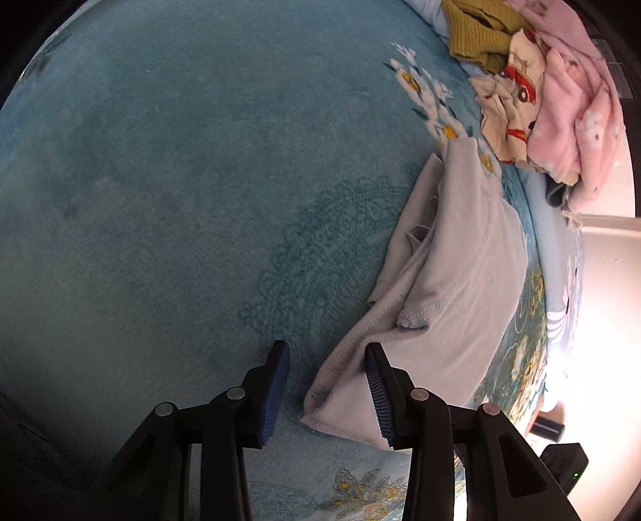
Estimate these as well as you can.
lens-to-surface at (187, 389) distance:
104 millimetres
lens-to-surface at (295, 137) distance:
124 millimetres
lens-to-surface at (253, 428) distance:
67 millimetres
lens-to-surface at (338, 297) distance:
141 millimetres
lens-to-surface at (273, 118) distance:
116 millimetres
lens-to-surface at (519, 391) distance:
372 millimetres
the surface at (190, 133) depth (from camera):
96 millimetres
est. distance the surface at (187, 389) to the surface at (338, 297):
99 millimetres
